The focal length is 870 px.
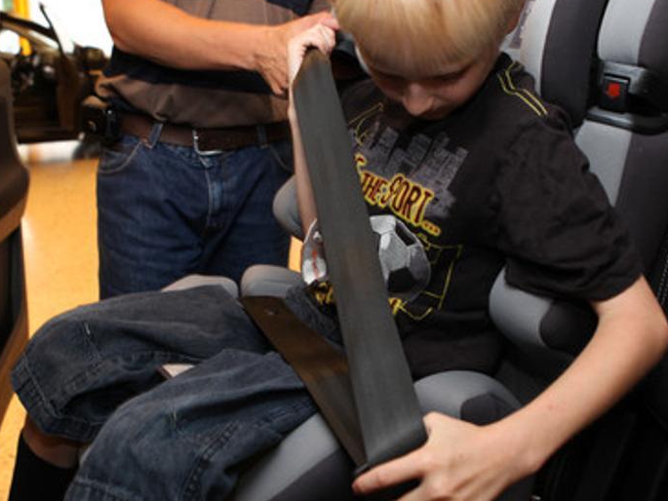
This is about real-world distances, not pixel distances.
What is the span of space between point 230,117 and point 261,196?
153mm

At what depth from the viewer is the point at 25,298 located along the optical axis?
6.01 feet

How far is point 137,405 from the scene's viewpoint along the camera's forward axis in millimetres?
803

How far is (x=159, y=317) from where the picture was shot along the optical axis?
0.96m

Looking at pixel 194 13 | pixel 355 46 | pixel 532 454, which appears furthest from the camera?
pixel 194 13

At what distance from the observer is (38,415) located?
2.89 feet

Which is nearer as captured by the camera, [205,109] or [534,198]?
[534,198]

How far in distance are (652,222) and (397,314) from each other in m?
0.31

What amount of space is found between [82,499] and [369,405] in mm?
268

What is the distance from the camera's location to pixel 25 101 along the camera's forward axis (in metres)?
4.79

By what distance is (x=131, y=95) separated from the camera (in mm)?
1337

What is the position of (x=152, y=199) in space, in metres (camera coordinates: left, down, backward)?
(0.29, -0.08, -1.35)

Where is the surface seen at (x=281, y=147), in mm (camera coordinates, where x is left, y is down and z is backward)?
(88, -172, -1443)

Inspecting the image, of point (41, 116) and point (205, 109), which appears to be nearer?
point (205, 109)

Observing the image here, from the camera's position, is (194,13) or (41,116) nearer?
(194,13)

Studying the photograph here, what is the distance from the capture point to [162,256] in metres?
1.37

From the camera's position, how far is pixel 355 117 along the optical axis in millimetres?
1108

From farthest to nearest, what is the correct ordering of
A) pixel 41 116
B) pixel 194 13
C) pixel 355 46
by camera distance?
pixel 41 116 → pixel 194 13 → pixel 355 46

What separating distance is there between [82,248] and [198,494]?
272 centimetres

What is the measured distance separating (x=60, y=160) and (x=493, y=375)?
4336 millimetres

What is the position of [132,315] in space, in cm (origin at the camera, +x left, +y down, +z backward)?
(22, 7, -95)

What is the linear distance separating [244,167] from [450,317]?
0.55 m

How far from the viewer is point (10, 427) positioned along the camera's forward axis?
2.03 m
